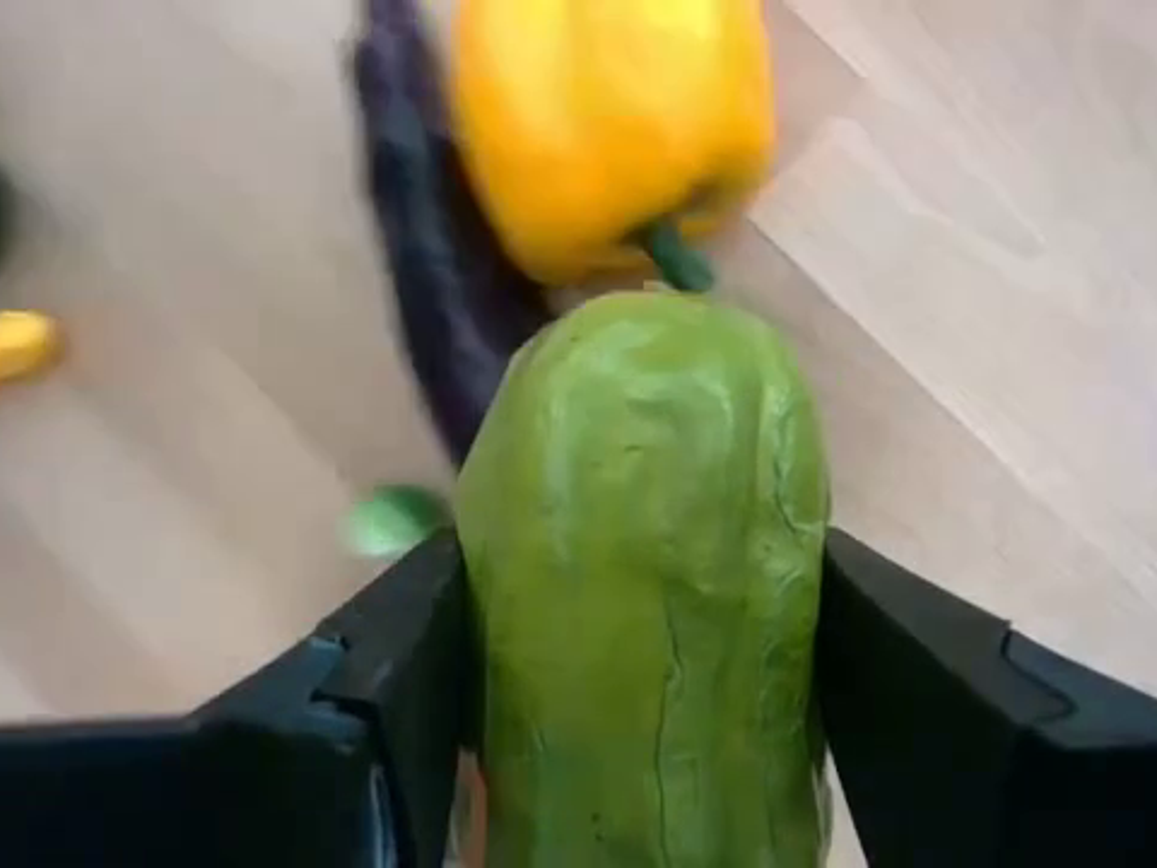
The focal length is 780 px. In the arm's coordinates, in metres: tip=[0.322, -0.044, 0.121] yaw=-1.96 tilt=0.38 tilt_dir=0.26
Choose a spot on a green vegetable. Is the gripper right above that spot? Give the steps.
Green vegetable: pixel (644, 579)
Spot straight below the gripper: (642, 569)
Gap right in the picture ≈ 0.003 m
Gap up in the picture ≈ 0.006 m
Picture right, in the arm's axes = (cos(yaw), sin(yaw)) = (cos(-1.96), sin(-1.96)) = (-0.379, -0.925)
Picture up, in the arm's axes = (-sin(yaw), cos(yaw)) = (0.925, -0.379)
Move = gap right × picture right + gap up × picture up = 0.003 × (-0.379, -0.925) + 0.006 × (0.925, -0.379) = (0.004, -0.005) m
New position = tip + move = (0.322, -0.044) + (0.004, -0.005) = (0.326, -0.049) m
Length of the move = √(0.004² + (-0.005)²) = 0.006 m
Lined up (within 0.02 m)? 0.006 < 0.02, so yes
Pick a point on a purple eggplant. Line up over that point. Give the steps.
Purple eggplant: pixel (427, 254)
Spot straight below the gripper: (642, 569)
Gap right in the picture ≈ -0.065 m
Gap up in the picture ≈ 0.059 m
Picture right, in the arm's axes = (cos(yaw), sin(yaw)) = (cos(-1.96), sin(-1.96)) = (-0.379, -0.925)
Picture up, in the arm's axes = (-sin(yaw), cos(yaw)) = (0.925, -0.379)
Move = gap right × picture right + gap up × picture up = -0.065 × (-0.379, -0.925) + 0.059 × (0.925, -0.379) = (0.079, 0.038) m
New position = tip + move = (0.322, -0.044) + (0.079, 0.038) = (0.401, -0.006) m
Length of the move = √(0.079² + 0.038²) = 0.088 m
Lined up before the move (within 0.02 m)? 0.088 ≥ 0.02, so no
